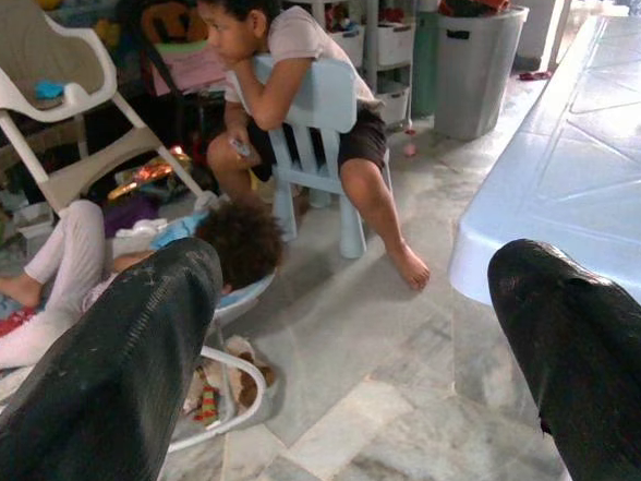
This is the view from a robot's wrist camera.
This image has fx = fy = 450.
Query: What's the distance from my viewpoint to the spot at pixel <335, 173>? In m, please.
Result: 1.183 m.
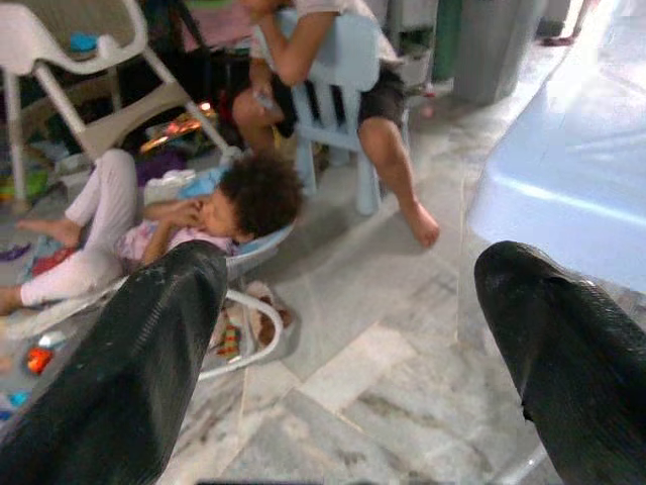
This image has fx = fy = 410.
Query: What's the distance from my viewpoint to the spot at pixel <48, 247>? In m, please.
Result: 0.954 m.
